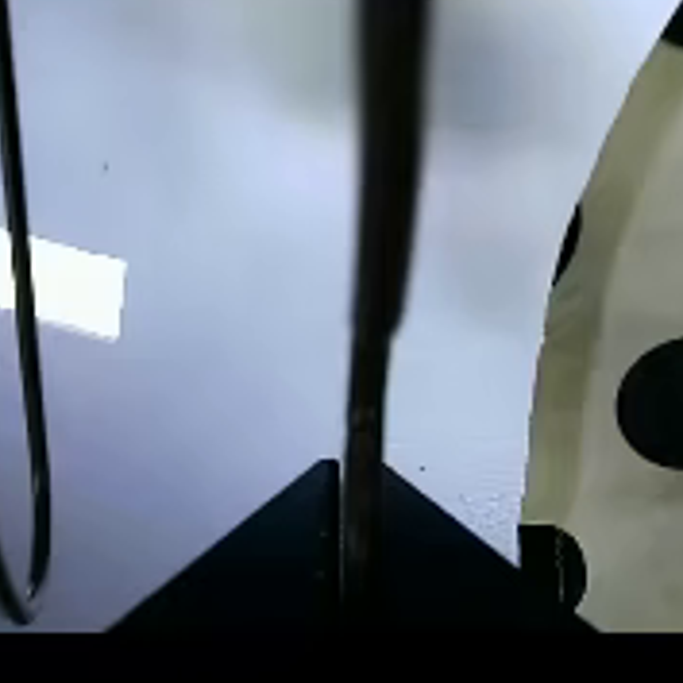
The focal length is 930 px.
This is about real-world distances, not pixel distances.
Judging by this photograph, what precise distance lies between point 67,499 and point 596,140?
0.511 ft

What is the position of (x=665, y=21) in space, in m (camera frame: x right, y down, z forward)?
(0.058, -0.057, 0.166)

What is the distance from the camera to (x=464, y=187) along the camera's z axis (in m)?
0.184

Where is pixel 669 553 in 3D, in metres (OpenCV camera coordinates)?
(0.067, 0.044, 0.193)

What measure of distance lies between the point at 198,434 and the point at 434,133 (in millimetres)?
92

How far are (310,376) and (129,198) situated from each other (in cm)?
5.6

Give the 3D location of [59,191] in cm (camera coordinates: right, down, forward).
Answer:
(-6.3, -3.4, 20.5)

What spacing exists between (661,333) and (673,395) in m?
0.013

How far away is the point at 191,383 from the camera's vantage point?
21.7cm

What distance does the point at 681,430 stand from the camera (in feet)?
0.604

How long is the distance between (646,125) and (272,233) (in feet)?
0.255

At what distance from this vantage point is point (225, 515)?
0.229m

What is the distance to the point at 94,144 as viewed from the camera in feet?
0.653

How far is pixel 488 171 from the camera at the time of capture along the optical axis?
0.182m

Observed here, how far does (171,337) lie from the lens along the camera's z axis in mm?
214

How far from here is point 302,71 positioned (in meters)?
0.182

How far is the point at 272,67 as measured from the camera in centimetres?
18.3

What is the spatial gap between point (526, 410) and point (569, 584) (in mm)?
38
